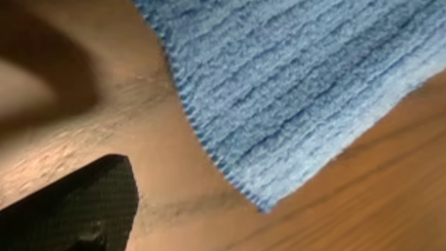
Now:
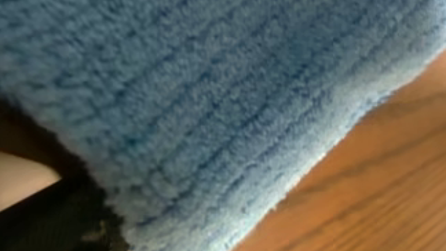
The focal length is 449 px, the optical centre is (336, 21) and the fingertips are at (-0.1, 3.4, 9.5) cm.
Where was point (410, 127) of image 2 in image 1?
[437, 104]
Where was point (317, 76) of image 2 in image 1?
[372, 65]
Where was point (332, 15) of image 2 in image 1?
[387, 21]
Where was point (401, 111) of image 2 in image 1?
[432, 92]
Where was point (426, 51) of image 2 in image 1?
out of view
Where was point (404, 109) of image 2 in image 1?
[434, 90]
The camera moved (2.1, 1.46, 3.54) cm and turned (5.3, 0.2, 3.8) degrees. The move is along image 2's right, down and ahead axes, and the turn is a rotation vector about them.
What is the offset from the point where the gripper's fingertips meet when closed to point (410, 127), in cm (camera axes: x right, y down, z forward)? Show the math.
In image 1: (437, 104)
Lens distortion: small
With the camera's turn undone = (437, 104) rotated by (-5.3, -0.2, -3.8) degrees = (444, 141)
Disparity in x = 444 − 410 = 34 px
Pixels from centre = 444 − 336 = 108 px
Depth = (focal length × move right − pixels from centre × move ahead) / disparity = (449 × 2.1 − 108 × 3.54) / 34 = (942.9 − 382.32) / 34 = 560.58 / 34 = 16.5 cm
Right of the camera = (x − centre x) × depth / focal length = (410 − 336) × 16.5 / 449 = 2.7 cm
Down from the camera = (y − centre y) × depth / focal length = (127 − 21) × 16.5 / 449 = 3.9 cm
From the fingertips = (right, down, depth) − fingertips = (2.7, 3.9, 16.5) − (-0.1, 3.4, 9.5) = (2.8, 0.5, 7.0) cm
Would the fingertips close on that exact spot? no
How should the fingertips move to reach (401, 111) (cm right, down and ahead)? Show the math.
In image 1: (432, 92)
Lens distortion: small
With the camera's turn undone = (432, 92) rotated by (-5.3, -0.2, -3.8) degrees = (438, 129)
Disparity in x = 438 − 401 = 37 px
Pixels from centre = 438 − 336 = 102 px
Depth = (focal length × move right − pixels from centre × move ahead) / disparity = (449 × 2.1 − 102 × 3.54) / 37 = (942.9 − 361.08) / 37 = 581.82 / 37 = 15.7 cm
Right of the camera = (x − centre x) × depth / focal length = (401 − 336) × 15.7 / 449 = 2.3 cm
Down from the camera = (y − centre y) × depth / focal length = (111 − 21) × 15.7 / 449 = 3.1 cm
From the fingertips = (right, down, depth) − fingertips = (2.3, 3.1, 15.7) − (-0.1, 3.4, 9.5) = (2.4, -0.3, 6.2) cm
Would the fingertips close on that exact spot? no
